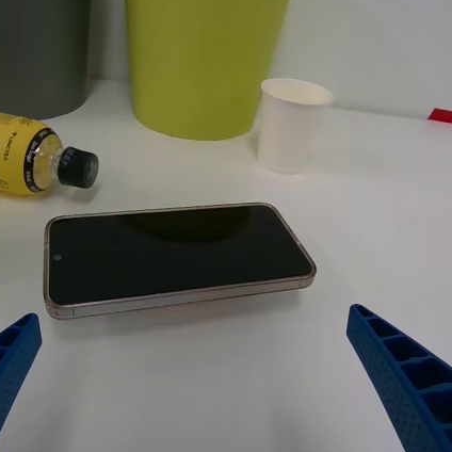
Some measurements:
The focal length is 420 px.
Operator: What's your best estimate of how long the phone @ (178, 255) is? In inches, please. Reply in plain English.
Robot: The real-world length of the phone @ (178, 255) comes to approximately 6.4 inches.
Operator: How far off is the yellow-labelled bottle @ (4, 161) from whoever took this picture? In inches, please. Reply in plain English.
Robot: Along the camera's viewing axis, the yellow-labelled bottle @ (4, 161) is 12.6 inches out.
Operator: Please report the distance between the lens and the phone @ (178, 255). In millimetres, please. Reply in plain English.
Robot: The camera is separated from the phone @ (178, 255) by 258 millimetres.
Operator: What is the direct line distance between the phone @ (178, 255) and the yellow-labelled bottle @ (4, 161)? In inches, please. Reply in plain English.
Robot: Going straight from the phone @ (178, 255) to the yellow-labelled bottle @ (4, 161) covers 6.4 inches.
